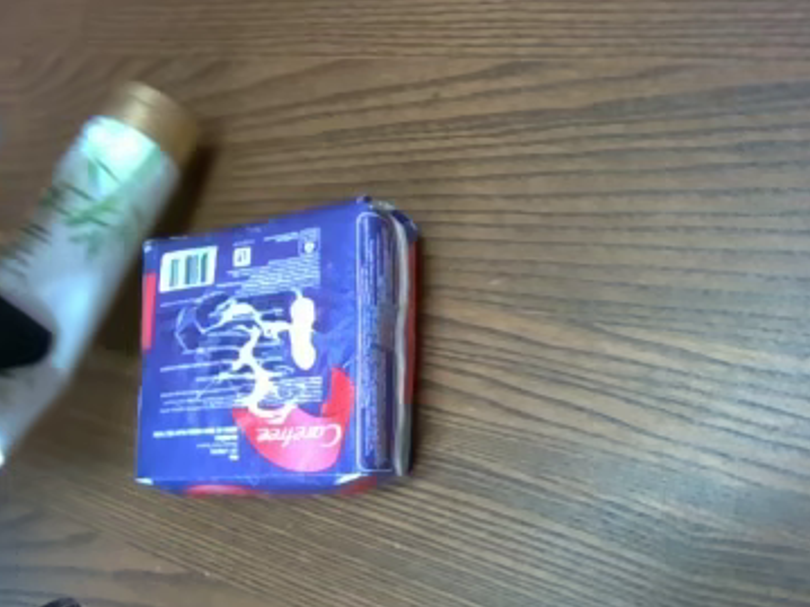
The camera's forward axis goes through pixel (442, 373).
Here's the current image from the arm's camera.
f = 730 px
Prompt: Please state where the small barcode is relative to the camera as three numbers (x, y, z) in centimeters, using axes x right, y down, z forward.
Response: (-11.8, -4.9, 33.6)

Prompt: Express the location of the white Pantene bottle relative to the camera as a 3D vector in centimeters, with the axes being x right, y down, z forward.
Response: (-18.8, -5.0, 35.8)

